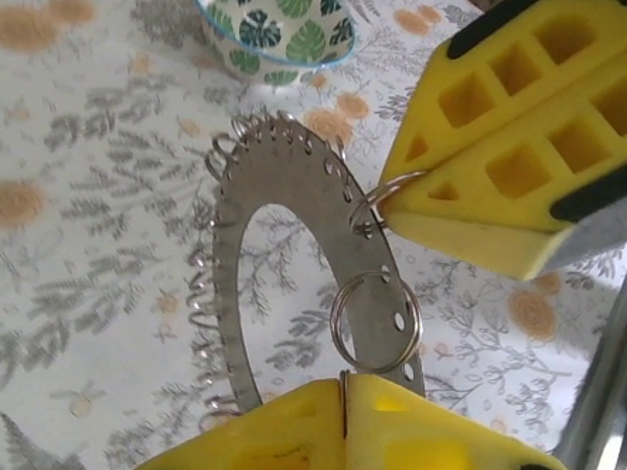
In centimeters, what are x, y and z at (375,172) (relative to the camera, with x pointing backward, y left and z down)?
(-41.2, -4.7, -4.8)

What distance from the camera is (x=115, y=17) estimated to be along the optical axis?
0.402 metres

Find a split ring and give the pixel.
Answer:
(375, 319)

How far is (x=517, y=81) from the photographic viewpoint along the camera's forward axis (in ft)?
0.379

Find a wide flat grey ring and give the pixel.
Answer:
[302,198]

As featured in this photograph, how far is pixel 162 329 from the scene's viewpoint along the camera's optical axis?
0.943 ft

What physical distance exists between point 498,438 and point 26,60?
0.375 meters

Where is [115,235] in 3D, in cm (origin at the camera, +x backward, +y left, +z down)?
(-30.7, 10.8, 0.0)

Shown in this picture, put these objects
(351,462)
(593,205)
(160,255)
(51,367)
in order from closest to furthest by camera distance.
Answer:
(351,462) → (593,205) → (51,367) → (160,255)

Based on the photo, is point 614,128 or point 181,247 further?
point 181,247

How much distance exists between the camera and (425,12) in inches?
23.02

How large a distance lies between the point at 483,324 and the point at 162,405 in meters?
0.211

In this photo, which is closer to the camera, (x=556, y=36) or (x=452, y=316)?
(x=556, y=36)

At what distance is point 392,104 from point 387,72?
0.134 ft

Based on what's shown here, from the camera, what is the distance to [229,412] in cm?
27.5

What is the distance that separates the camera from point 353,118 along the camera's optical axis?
1.438 feet

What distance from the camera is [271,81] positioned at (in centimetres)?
38.7

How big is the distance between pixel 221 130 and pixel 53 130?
0.104 m

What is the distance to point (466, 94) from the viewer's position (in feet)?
0.392
